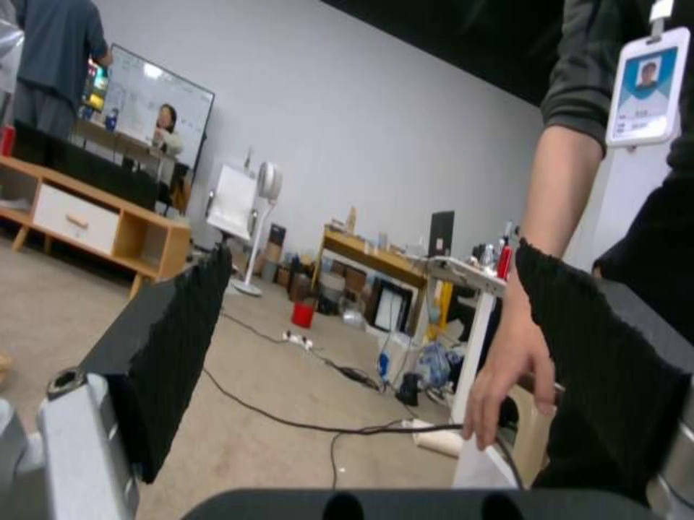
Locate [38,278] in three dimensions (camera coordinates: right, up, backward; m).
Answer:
(-1.590, -0.074, -1.784)

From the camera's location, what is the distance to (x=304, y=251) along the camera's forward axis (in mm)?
5073

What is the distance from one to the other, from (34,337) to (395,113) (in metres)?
4.74

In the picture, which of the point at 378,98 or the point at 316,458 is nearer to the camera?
the point at 316,458

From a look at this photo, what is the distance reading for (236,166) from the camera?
4991mm

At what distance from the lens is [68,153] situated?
7.322ft

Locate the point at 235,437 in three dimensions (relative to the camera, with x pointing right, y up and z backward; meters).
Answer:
(-0.394, -0.462, -1.212)

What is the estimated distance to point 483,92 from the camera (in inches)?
213.23

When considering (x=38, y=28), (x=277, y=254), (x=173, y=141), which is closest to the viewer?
(x=38, y=28)

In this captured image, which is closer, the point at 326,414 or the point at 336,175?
the point at 326,414

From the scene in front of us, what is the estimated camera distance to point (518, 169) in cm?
540.4

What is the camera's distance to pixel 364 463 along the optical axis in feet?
4.59

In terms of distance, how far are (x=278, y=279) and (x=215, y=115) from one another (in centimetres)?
199.2

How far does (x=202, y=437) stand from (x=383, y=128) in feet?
15.09

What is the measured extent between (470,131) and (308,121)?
245.5 cm

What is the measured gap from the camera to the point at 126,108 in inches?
129.95

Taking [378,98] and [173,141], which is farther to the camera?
[378,98]

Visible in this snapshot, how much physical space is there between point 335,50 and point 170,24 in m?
2.33

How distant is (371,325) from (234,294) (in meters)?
1.71

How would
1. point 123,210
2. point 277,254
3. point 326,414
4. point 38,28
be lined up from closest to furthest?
point 326,414 → point 123,210 → point 38,28 → point 277,254

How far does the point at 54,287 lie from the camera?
1.75 m

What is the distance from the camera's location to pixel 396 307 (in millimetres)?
4253

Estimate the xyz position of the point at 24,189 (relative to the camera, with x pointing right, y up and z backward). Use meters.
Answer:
(-1.948, 0.313, -2.091)
